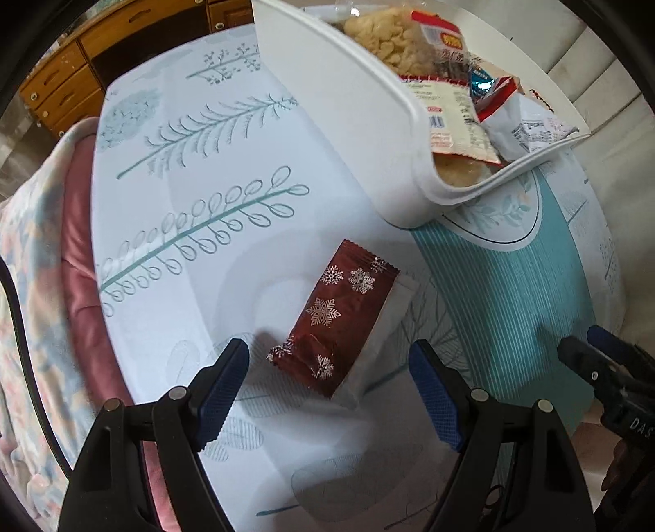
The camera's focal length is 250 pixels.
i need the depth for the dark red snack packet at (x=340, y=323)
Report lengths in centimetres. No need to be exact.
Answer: Close to 13 centimetres.
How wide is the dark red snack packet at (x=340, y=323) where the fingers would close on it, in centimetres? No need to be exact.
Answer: Maybe 4 centimetres.
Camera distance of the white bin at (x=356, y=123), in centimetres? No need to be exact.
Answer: Roughly 11 centimetres from the viewpoint.
